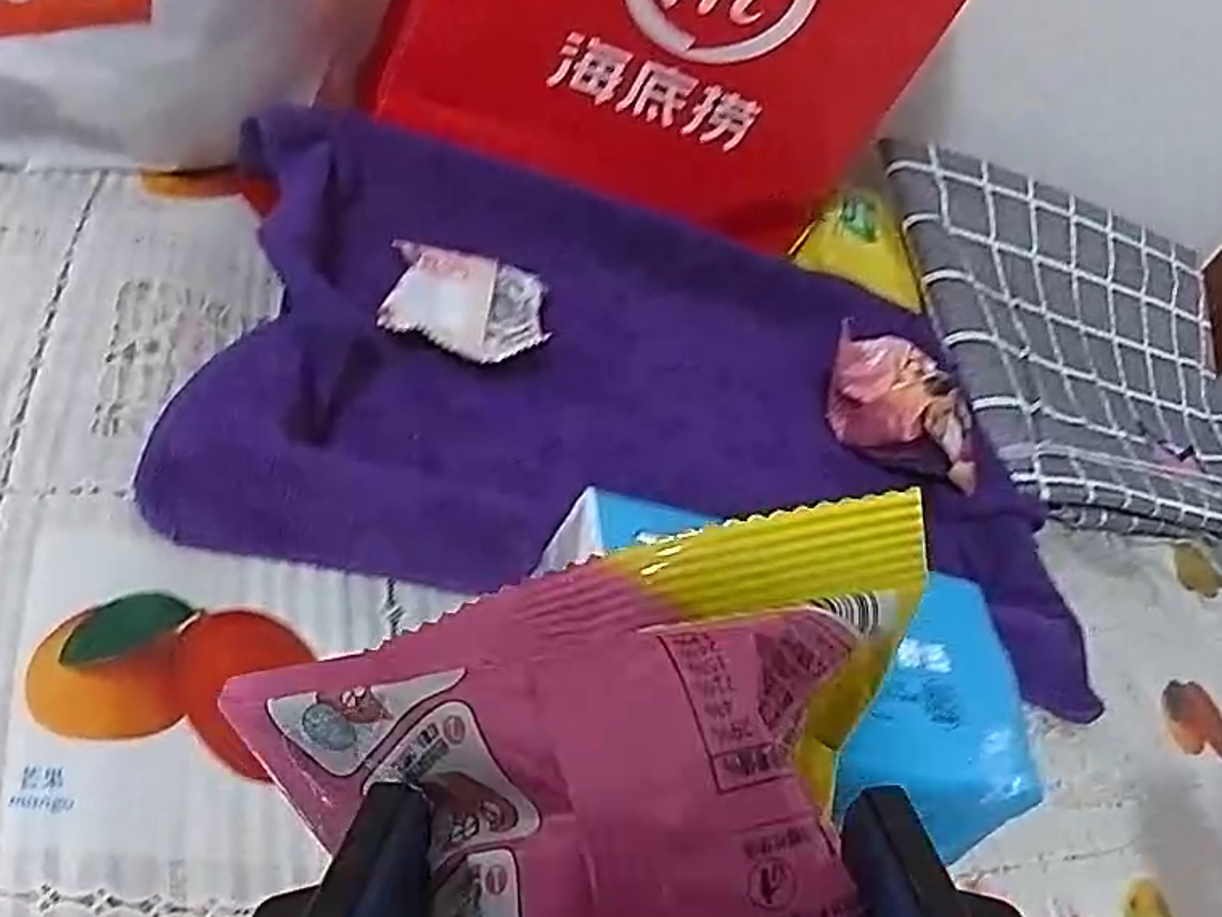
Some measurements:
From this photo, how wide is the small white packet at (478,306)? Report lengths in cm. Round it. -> 6 centimeters
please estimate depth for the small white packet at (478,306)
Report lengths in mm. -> 356 millimeters
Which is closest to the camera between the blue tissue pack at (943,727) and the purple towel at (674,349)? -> the blue tissue pack
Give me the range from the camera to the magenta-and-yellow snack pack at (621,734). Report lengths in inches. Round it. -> 4 inches
